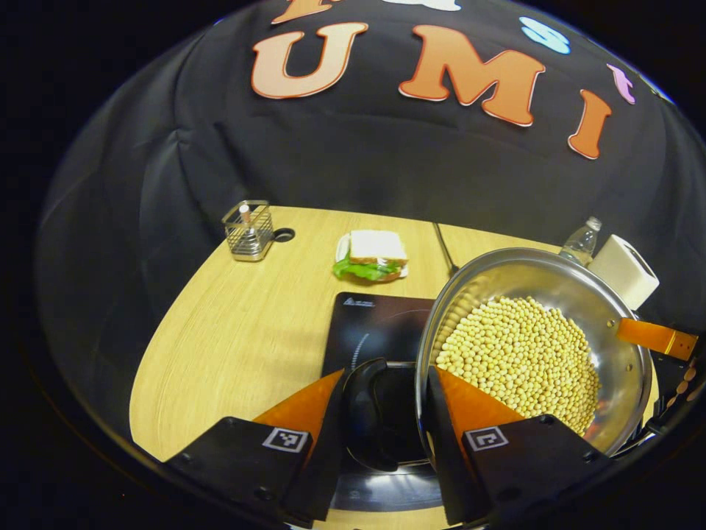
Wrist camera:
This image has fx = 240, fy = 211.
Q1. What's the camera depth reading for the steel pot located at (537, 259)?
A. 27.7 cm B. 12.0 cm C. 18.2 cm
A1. C

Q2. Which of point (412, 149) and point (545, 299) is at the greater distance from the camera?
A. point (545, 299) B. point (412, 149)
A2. B

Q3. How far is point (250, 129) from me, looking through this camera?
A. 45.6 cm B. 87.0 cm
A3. A

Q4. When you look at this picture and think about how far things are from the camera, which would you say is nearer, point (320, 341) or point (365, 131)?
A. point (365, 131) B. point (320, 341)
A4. B

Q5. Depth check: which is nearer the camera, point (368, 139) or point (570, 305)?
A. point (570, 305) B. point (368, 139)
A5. A

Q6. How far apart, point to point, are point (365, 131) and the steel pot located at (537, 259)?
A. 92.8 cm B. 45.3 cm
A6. B

